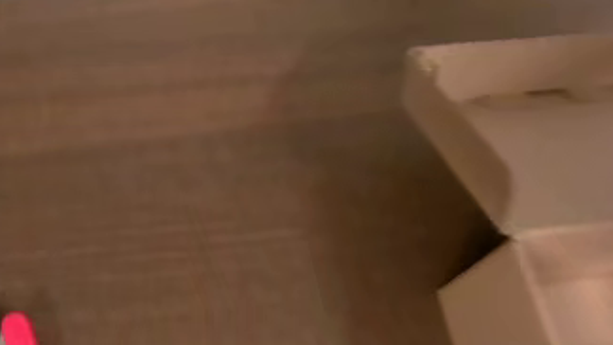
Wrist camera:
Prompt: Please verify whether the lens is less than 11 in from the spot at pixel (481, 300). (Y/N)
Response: N

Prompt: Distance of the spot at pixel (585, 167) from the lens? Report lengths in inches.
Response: 15.4 in

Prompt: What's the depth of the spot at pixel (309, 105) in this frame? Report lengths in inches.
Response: 18.4 in

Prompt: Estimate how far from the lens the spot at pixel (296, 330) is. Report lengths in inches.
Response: 15.4 in

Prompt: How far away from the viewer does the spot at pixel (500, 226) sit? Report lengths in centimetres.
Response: 33.4 cm

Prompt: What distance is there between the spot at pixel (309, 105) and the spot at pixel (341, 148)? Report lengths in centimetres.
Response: 4.2 cm

